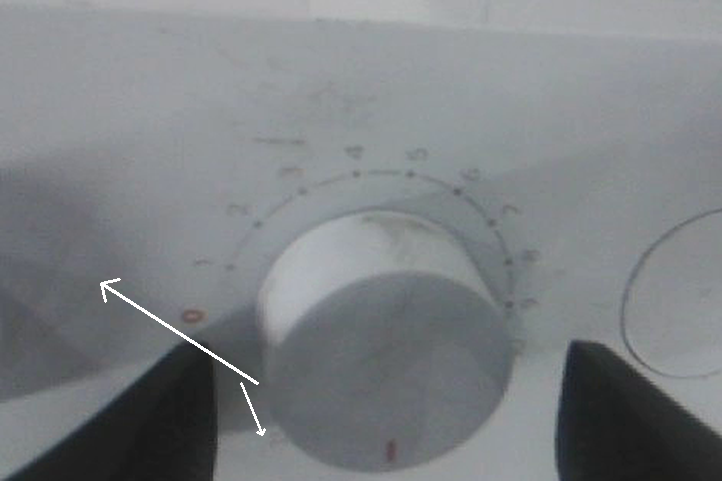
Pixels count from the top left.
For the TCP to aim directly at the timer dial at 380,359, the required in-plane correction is 0.0 centimeters to the left and 1.2 centimeters up.
